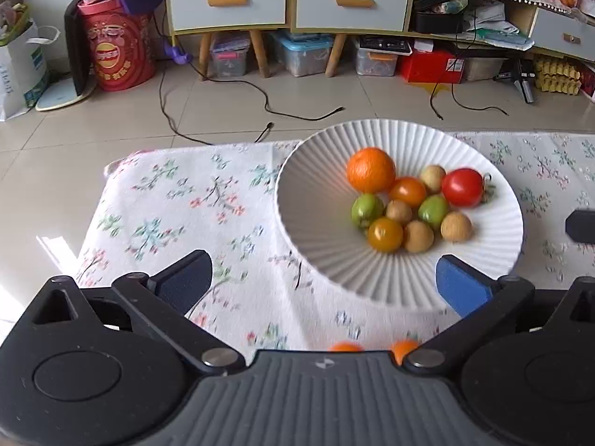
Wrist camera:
[request] If someone wrote a minus sign in front of their answer for the length of the white ribbed plate located at (315, 197) minus the length of the round orange located at (370, 170), did they err?
[A] no
[B] yes
[reply] B
[request] If crop_x is updated from the large red tomato located at (461, 185)'s center x to the green lime located at (367, 208)'s center x, does the crop move toward the left or right?
[A] right
[B] left
[reply] B
[request] If the length of the red bucket located at (118, 36) is found by multiplying the length of the round orange located at (370, 170) by some factor, would a factor smaller than 1 be wrong?
[A] no
[B] yes
[reply] B
[request] If your gaze crosses the photo side to side and lands on the large red tomato located at (461, 185) earlier than the round orange located at (370, 170), which edge is it heading toward, left or right?
[A] left
[B] right
[reply] A
